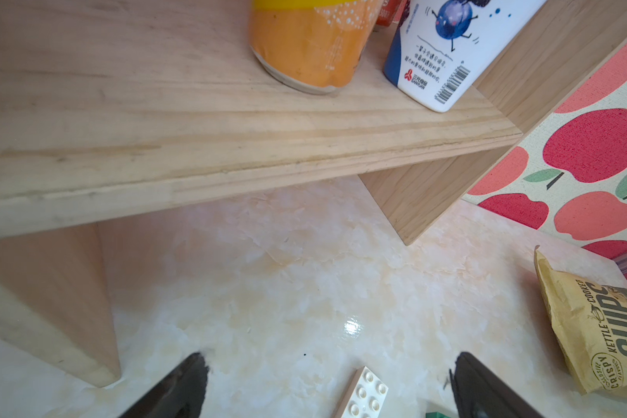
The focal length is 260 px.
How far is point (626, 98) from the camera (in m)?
0.440
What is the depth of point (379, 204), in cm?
45.7
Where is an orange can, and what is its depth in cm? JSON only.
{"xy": [310, 26], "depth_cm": 12.0}
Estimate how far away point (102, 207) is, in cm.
8.2
